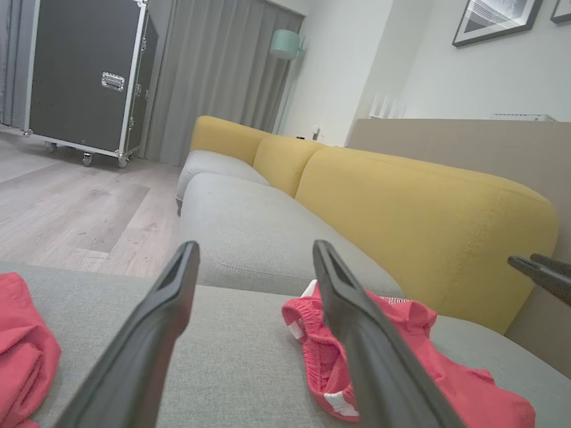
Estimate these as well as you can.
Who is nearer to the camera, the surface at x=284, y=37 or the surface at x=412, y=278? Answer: Should be the surface at x=412, y=278.
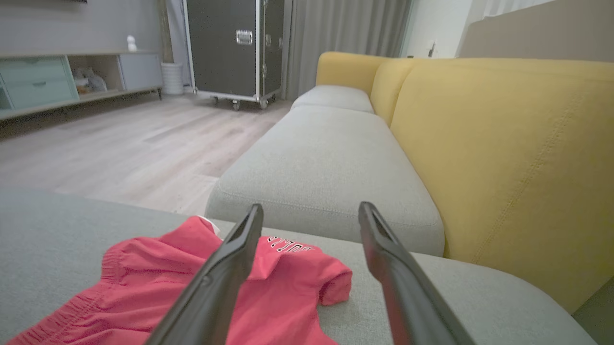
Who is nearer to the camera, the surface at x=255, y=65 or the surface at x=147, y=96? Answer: Should be the surface at x=255, y=65.
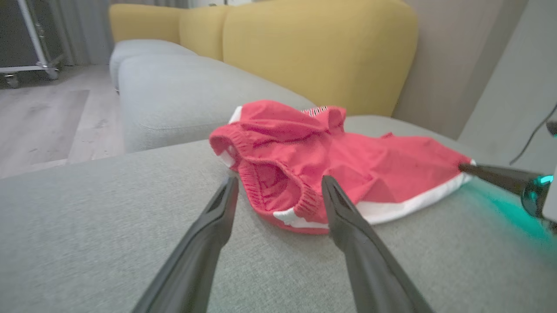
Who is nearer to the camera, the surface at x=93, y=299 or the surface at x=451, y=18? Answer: Should be the surface at x=93, y=299.
